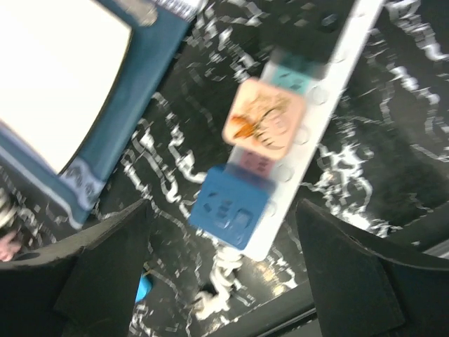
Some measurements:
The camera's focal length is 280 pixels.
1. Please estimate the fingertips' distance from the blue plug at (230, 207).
9 centimeters.
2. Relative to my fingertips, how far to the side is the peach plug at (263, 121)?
Right: 3 centimeters.
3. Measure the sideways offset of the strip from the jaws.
Right: 9 centimeters.
